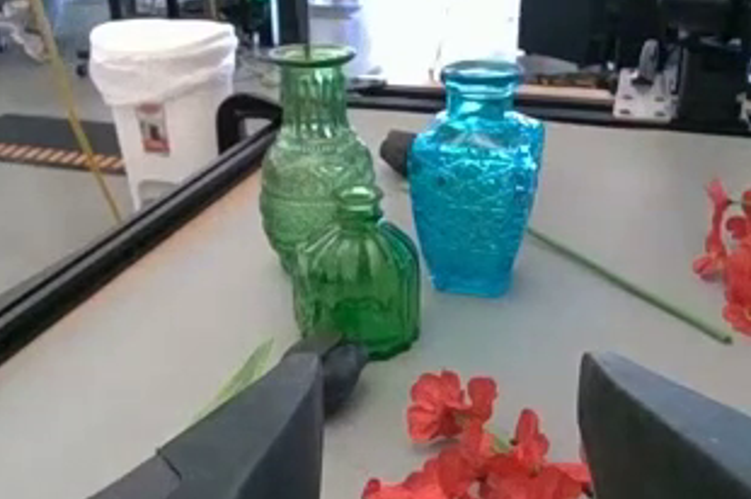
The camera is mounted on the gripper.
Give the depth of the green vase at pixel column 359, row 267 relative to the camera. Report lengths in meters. roughly 0.394 m
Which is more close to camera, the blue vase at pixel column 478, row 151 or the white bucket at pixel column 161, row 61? the blue vase
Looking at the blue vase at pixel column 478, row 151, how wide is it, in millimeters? roughly 71 mm
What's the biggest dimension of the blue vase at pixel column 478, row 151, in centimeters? roughly 13.4 cm
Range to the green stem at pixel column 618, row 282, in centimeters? roughly 47.2 cm
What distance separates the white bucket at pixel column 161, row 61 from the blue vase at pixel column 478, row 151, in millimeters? roughly 1818 mm
